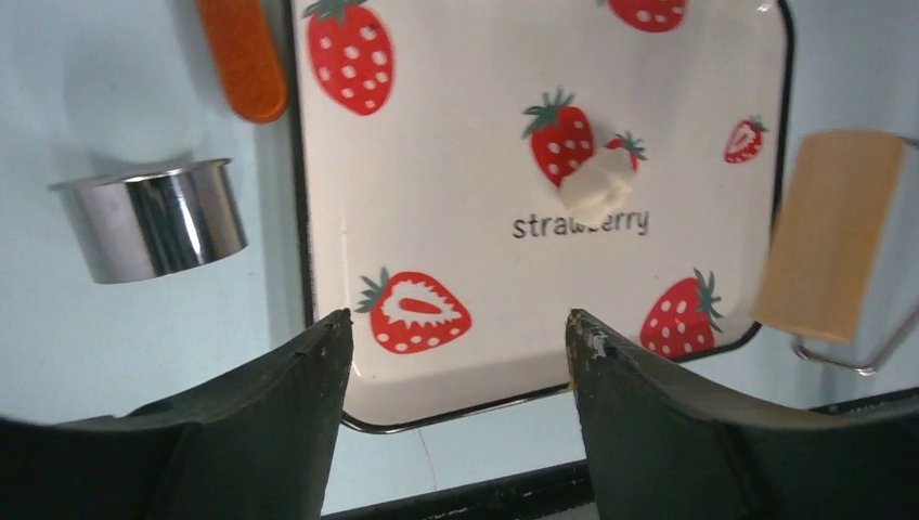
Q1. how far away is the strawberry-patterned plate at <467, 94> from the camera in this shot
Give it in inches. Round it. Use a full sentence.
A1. Relative to the camera, the strawberry-patterned plate at <467, 94> sits at a depth of 10 in.

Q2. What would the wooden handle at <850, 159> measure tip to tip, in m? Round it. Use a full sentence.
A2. The longest visible dimension of the wooden handle at <850, 159> is 0.10 m.

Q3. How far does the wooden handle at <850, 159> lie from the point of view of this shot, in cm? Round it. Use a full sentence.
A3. Relative to the camera, the wooden handle at <850, 159> sits at a depth of 21 cm.

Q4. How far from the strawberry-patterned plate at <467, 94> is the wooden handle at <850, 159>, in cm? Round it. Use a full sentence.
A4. distance from the wooden handle at <850, 159> to the strawberry-patterned plate at <467, 94> is roughly 18 cm

